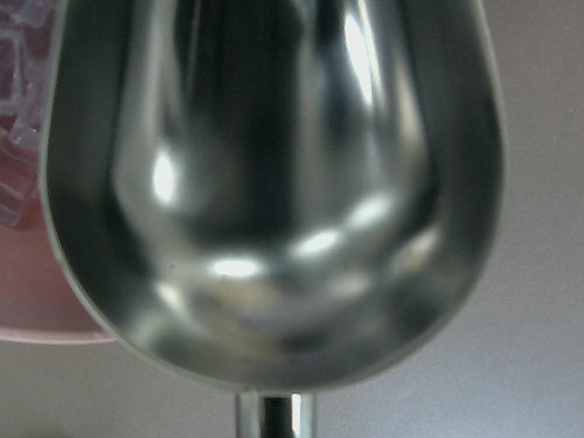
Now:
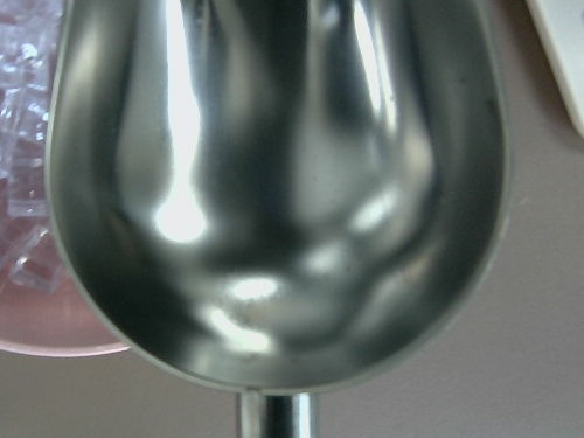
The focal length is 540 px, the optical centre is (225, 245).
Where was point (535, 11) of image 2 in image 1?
out of view
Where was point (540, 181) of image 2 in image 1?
out of view
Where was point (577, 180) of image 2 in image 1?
out of view
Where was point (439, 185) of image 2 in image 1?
moved
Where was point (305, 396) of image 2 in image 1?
on the gripper
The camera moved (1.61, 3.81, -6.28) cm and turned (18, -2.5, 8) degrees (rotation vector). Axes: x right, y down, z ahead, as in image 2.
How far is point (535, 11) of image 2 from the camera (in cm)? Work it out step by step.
In image 1: out of view, so can't triangulate
Estimated depth ≈ 31.2 cm
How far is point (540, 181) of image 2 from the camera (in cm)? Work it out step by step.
In image 1: out of view, so can't triangulate
Estimated depth ≈ 32.1 cm
